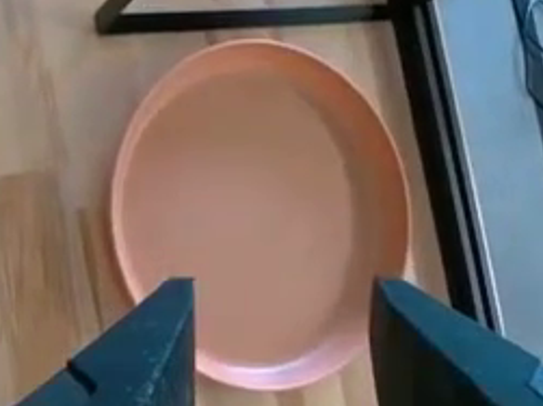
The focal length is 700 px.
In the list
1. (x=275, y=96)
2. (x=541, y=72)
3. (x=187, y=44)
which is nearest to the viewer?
(x=187, y=44)

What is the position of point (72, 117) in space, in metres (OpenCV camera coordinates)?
(-0.099, -0.042, 0.341)

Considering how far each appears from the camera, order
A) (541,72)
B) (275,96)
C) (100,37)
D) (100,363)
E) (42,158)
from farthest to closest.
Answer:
1. (541,72)
2. (275,96)
3. (100,37)
4. (42,158)
5. (100,363)

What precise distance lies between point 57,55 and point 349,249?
0.661 ft

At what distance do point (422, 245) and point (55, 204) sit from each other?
23.8cm

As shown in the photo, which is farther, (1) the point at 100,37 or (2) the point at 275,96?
(2) the point at 275,96

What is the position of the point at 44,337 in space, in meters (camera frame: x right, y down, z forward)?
(-0.107, 0.063, 0.324)

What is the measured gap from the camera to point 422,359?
8.6 cm

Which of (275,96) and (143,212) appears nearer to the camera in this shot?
(143,212)

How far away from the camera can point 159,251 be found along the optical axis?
35.9 cm

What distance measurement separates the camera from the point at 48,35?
0.339 metres

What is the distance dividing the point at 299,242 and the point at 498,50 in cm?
161.0

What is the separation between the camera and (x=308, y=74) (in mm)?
408

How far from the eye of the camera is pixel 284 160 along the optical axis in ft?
1.333

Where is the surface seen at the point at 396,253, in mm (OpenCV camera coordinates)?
(74, 30, 425)

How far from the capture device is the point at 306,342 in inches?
15.80

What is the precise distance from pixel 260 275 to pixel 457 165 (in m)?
0.159

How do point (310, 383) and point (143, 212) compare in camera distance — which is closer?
point (143, 212)

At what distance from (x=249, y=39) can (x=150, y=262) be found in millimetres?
131

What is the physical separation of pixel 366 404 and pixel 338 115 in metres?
0.173

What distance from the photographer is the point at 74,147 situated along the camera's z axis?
34.0cm

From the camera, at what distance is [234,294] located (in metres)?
0.380

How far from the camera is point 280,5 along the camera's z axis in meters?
0.418
